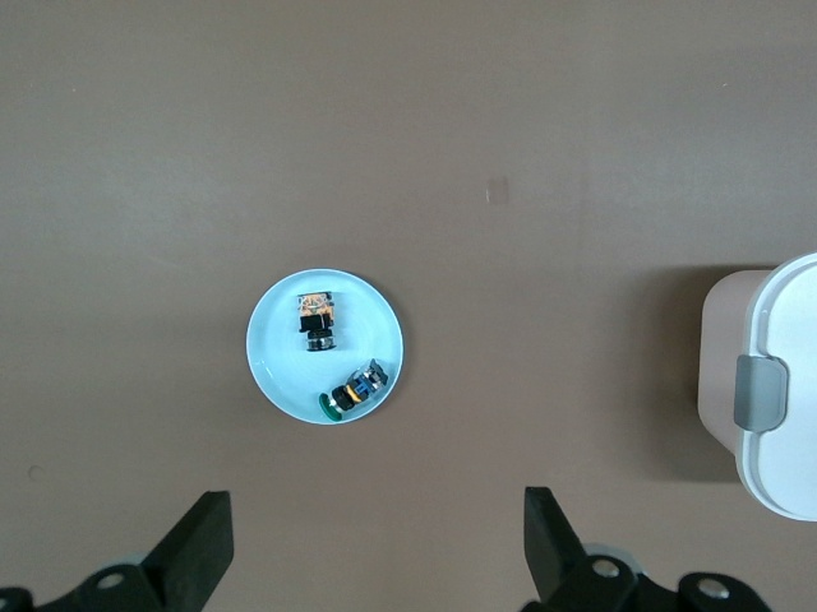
estimated depth of the blue plate seen at (x=294, y=375) (millimeters) ... 600
breadth of the blue plate seen at (x=294, y=375) (millimeters) ... 184
